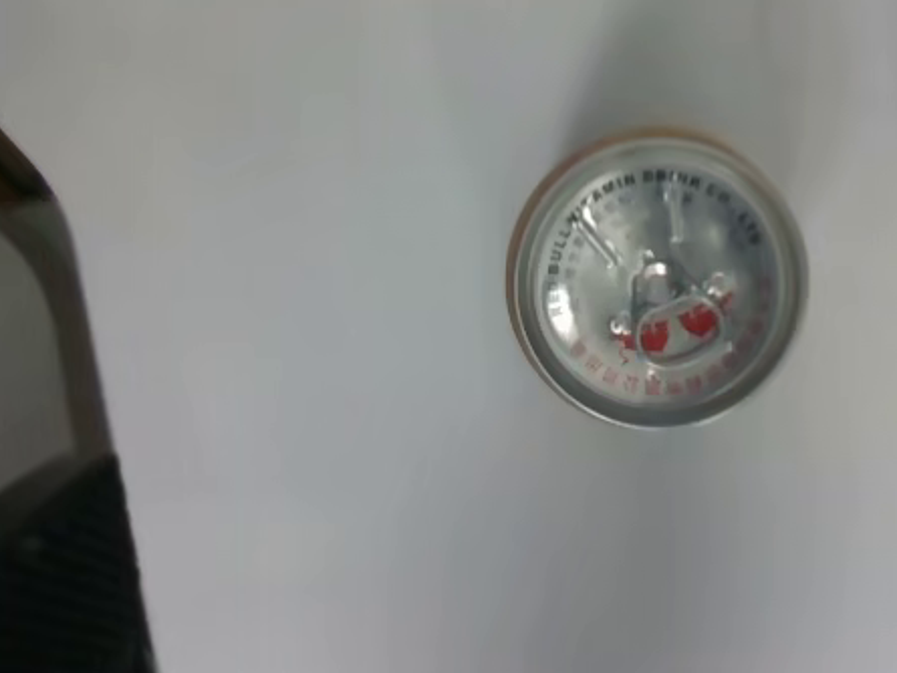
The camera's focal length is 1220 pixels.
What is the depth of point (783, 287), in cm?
24.2
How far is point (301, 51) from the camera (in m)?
0.329
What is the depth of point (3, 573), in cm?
9.5
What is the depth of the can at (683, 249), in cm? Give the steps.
Real span ≈ 5.9 cm
Opposite edges: (549, 384), (760, 173)
Apparent span = sqrt((760 - 549)^2 + (384 - 173)^2) = 298 px
Distance = focal length * real span / apparent span = 1220 * 5.9 / 298 = 24.2 cm
